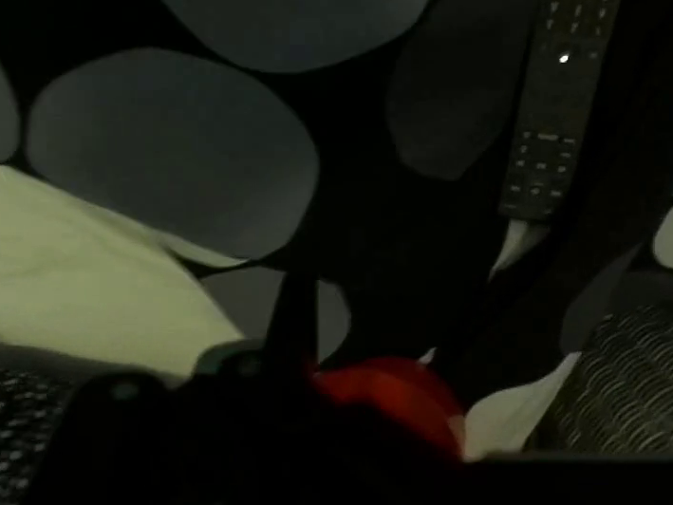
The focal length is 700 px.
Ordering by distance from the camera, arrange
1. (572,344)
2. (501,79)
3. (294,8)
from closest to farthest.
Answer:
(294,8), (501,79), (572,344)

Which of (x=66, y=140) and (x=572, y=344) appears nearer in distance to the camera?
(x=66, y=140)

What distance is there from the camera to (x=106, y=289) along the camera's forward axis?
0.464m

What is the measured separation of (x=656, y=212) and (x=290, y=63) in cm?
23.7

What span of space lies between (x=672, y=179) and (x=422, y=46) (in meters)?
0.177

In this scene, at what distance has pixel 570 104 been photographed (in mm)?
369

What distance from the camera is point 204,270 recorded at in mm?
414

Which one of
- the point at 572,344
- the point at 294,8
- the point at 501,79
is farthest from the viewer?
the point at 572,344

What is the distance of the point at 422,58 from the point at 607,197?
14.6cm

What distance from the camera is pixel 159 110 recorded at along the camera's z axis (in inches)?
11.91

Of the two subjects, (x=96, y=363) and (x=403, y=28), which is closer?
(x=403, y=28)

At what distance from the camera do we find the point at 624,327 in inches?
21.81

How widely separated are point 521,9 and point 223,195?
0.172m

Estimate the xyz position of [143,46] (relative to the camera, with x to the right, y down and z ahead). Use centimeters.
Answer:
(-7.9, -8.5, 28.7)

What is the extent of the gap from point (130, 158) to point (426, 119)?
14.0 cm

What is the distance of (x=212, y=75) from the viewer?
0.296 metres

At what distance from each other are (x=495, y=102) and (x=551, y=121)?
0.039 m

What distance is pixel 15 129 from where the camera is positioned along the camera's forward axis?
0.311m

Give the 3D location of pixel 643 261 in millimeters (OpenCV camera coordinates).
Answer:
(244, 7, 544)

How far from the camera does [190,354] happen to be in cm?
50.3

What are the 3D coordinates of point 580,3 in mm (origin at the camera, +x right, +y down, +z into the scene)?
(125, -127, 345)

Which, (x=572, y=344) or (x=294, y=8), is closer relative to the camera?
(x=294, y=8)

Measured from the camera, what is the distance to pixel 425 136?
0.344m
